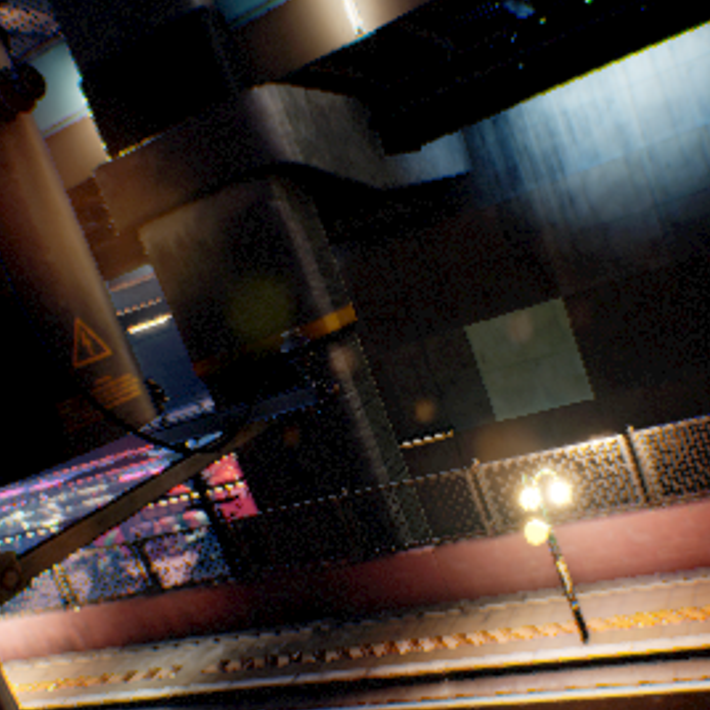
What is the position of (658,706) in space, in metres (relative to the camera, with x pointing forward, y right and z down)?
(9.68, 3.59, 4.14)

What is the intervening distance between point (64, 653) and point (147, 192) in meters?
10.3

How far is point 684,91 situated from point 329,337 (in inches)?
451

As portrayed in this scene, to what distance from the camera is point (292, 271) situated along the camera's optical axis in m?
15.6

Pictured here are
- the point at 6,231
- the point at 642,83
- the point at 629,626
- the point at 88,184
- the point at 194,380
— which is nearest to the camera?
the point at 6,231

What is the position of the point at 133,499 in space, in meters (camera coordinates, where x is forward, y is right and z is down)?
(3.45, -0.89, 0.59)

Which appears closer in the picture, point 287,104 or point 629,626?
point 629,626

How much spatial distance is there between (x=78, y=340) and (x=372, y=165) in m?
15.5

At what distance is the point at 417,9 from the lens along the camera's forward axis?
46.2ft

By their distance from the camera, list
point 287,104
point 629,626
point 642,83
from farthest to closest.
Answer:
point 642,83 > point 287,104 > point 629,626

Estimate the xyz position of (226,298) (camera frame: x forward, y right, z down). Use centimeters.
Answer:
(1632, -241, -106)

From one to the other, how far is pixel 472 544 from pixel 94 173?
1020cm

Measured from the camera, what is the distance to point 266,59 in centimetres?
1550

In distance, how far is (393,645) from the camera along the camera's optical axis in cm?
1329

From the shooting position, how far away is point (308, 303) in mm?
15672

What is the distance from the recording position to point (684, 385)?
22297 millimetres

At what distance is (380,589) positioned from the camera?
14554 millimetres

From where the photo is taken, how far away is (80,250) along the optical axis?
123 inches

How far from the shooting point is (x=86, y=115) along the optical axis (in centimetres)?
1756

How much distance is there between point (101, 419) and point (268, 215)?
506 inches

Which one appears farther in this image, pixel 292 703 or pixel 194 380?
pixel 194 380

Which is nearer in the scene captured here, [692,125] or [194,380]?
[692,125]

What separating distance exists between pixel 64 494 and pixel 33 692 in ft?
64.6
